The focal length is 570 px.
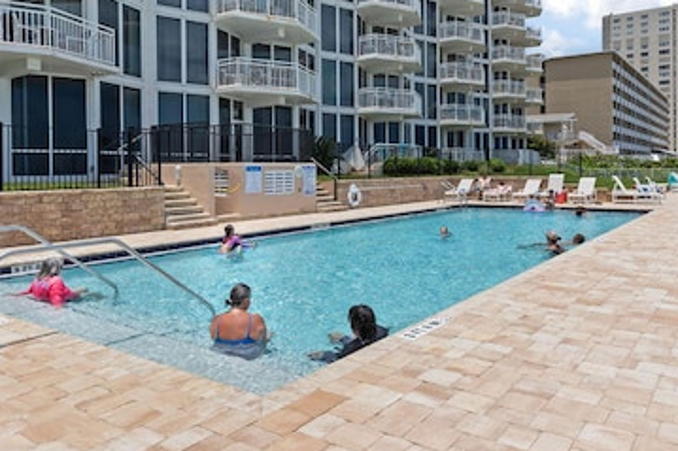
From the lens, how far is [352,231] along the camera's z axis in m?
15.2

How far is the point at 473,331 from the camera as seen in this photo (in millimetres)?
5076

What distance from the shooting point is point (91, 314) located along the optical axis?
6787 millimetres

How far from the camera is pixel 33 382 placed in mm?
4165

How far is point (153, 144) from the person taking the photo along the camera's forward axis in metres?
17.4

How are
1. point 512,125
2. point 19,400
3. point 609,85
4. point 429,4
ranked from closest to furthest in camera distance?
point 19,400
point 429,4
point 512,125
point 609,85

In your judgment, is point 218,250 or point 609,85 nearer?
point 218,250

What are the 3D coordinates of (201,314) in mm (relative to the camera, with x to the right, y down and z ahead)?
(-1811, 1147, 7780)

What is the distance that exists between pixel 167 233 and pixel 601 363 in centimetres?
1046

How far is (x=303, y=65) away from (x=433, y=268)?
14410 mm

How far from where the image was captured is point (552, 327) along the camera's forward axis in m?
5.17

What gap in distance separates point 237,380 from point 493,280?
21.7 ft

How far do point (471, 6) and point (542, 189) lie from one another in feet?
48.6

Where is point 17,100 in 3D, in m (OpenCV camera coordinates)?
(-8.03, -3.17, 14.42)

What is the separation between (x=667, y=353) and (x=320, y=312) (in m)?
4.85

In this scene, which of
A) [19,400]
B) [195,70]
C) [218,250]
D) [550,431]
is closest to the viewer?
[550,431]

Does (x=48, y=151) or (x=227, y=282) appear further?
(x=48, y=151)

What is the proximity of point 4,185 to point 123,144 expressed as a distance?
4.13 metres

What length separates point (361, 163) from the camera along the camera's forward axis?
22.0 m

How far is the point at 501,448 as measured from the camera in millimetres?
3045

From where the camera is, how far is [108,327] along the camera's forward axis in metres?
5.91

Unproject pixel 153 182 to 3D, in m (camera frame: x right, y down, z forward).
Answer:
(-4.84, -1.19, 15.17)

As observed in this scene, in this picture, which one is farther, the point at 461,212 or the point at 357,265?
the point at 461,212
